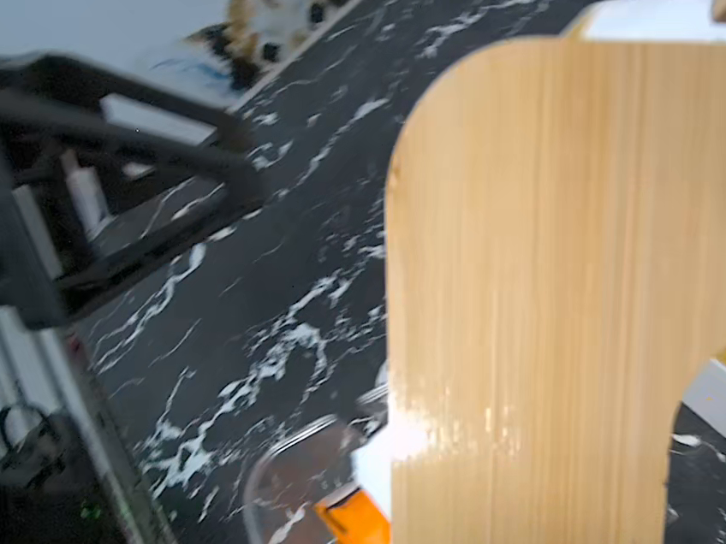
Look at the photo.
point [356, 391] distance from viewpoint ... 16.0 inches
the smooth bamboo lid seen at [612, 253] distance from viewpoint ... 3.0 inches
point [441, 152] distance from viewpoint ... 3.2 inches
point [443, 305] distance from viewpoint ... 3.2 inches
